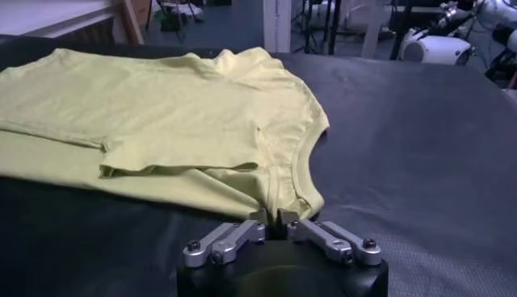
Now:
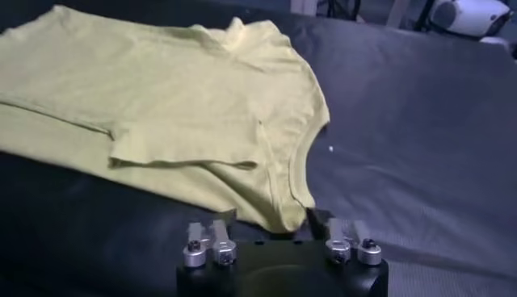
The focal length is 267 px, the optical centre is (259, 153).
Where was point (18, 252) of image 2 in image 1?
out of view
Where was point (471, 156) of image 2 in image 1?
[465, 183]
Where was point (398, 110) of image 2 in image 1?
[373, 137]
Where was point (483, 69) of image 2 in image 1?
[458, 89]
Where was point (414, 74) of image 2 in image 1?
[386, 98]
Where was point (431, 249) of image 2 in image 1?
out of view
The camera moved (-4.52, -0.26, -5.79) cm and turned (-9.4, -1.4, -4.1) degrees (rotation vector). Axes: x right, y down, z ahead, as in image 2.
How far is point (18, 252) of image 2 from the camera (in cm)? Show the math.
Match in image 1: out of view, so can't triangulate
Depth by eye ≈ 24.5 cm
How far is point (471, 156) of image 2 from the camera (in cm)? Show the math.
Match in image 1: (465, 183)
Lens distortion: small
Without the rotation = (465, 183) rotated by (9.4, 1.4, 4.1) degrees = (472, 154)
Shift in y = 154 - 156 = -2 px, too small to triangulate
Depth by eye ≈ 33.0 cm
